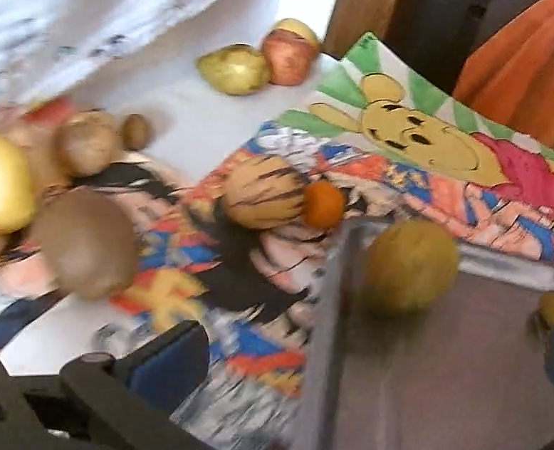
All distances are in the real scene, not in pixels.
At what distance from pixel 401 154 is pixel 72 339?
357mm

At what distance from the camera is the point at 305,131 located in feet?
1.572

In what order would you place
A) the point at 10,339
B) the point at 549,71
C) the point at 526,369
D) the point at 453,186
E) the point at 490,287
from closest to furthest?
the point at 10,339, the point at 526,369, the point at 490,287, the point at 453,186, the point at 549,71

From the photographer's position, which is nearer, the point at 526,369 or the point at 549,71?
the point at 526,369

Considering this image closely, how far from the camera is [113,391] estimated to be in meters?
0.086

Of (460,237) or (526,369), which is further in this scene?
(460,237)

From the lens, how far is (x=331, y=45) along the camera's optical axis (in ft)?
2.111

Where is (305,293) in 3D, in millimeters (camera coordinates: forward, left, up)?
(309, -16, -40)

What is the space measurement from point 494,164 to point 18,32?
0.475m

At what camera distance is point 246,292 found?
29.8 cm

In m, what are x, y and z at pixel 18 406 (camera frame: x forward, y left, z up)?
(0.077, 0.044, -0.030)

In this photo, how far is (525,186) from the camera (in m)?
0.507

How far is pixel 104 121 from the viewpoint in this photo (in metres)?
0.333

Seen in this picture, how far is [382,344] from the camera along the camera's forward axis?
28.6 centimetres

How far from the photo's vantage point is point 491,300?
33.6 cm

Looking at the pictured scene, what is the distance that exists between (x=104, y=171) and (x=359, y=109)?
30.5 centimetres

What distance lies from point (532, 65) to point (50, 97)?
2.311 feet
